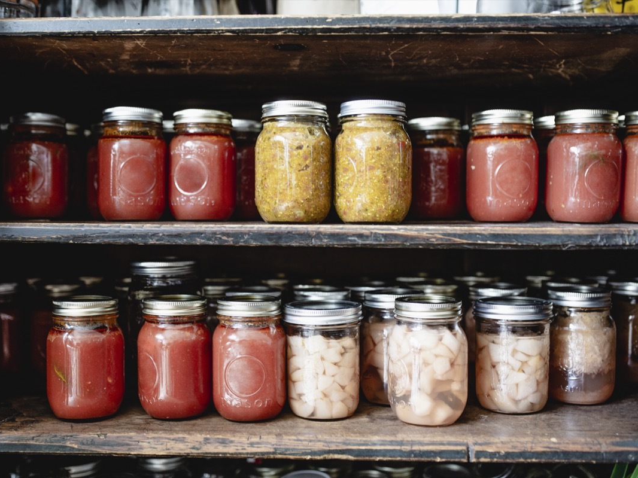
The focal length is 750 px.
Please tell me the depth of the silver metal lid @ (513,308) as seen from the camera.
31.8 inches
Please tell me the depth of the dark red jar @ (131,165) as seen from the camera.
33.3 inches
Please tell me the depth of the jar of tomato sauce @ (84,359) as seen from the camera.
31.5 inches
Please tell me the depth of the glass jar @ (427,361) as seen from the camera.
31.2 inches
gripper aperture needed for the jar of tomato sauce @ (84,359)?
3.2 inches
